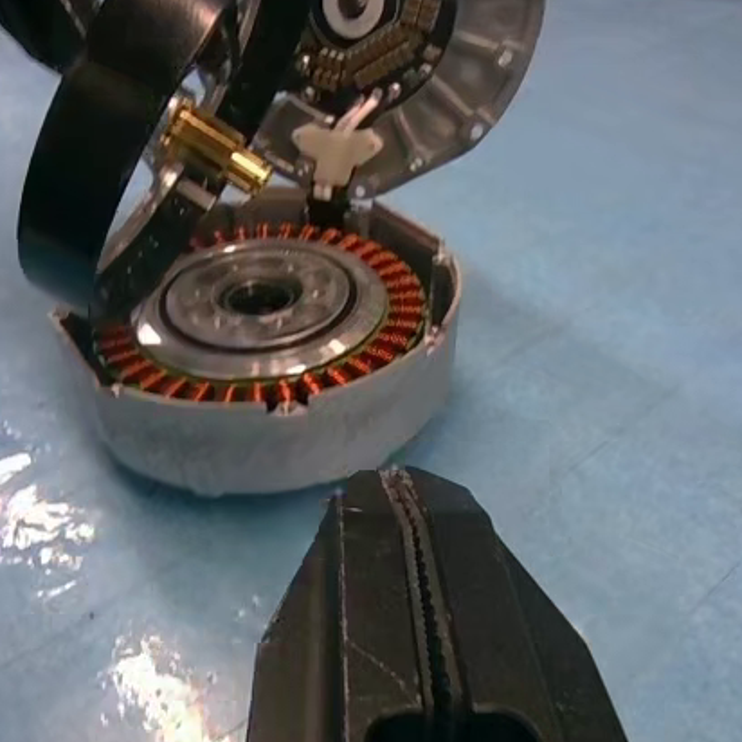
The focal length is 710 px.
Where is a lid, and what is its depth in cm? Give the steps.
Position in the image: (409, 65)
Edges: (304, 34), (501, 114)
Size in pixels = sqrt((501 - 304)^2 + (114 - 34)^2) = 213 px
Physical size: about 5.7 cm
Depth = focal length * physical size / size in pixels = 710 * 5.7 / 213 = 19.0 cm
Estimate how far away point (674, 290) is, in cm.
22.4
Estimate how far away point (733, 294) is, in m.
0.22
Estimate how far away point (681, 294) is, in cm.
22.2
